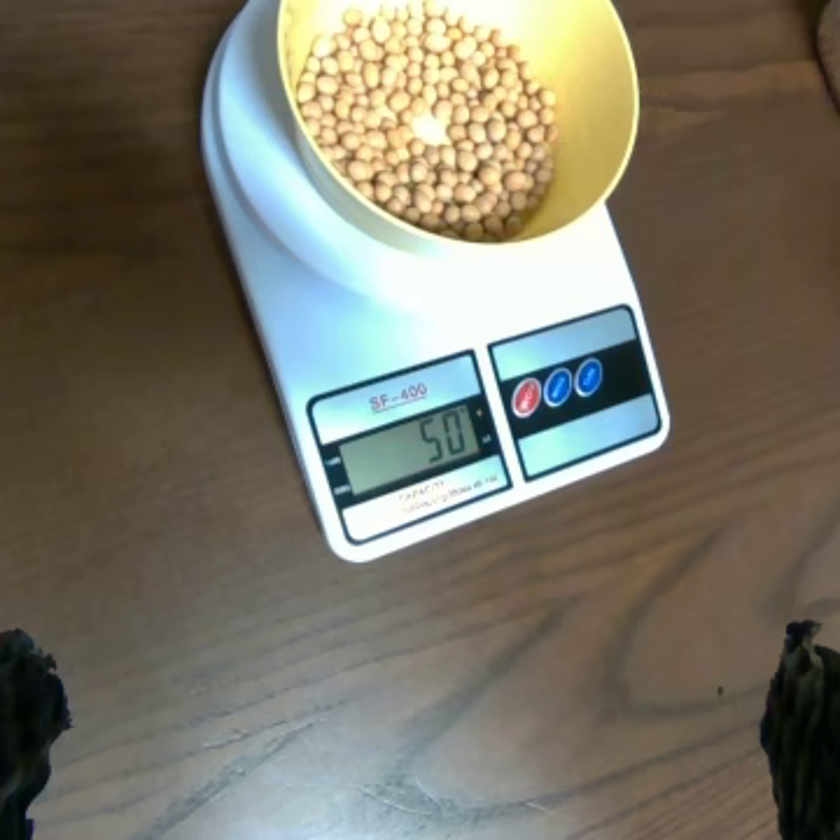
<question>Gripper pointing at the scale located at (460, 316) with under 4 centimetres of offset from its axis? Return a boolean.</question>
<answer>true</answer>
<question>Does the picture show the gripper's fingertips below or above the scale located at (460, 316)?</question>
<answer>below</answer>
